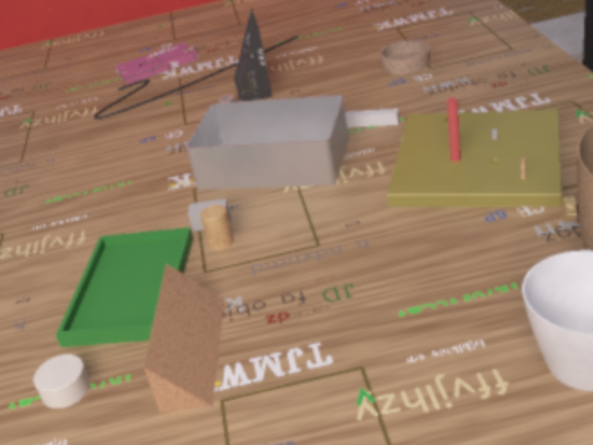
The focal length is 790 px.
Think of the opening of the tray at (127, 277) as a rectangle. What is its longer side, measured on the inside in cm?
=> 14.3 cm
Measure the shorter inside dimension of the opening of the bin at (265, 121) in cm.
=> 10.5 cm
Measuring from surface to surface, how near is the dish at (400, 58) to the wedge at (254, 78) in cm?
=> 15.7 cm
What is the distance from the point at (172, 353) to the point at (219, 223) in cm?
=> 18.4 cm
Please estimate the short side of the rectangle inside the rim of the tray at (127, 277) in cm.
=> 9.0 cm
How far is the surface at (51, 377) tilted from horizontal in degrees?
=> 0 degrees
